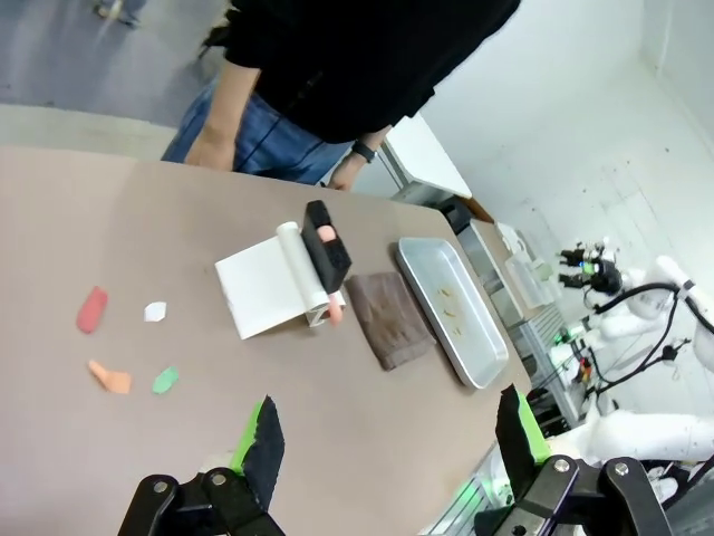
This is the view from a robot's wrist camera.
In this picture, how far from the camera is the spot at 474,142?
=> approximately 3.38m
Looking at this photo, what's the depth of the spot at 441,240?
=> approximately 1.02m
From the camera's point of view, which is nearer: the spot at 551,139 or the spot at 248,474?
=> the spot at 248,474
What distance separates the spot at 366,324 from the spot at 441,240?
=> approximately 0.47m
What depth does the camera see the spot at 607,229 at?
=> approximately 3.10m
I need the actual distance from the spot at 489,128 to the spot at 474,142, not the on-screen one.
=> approximately 0.20m
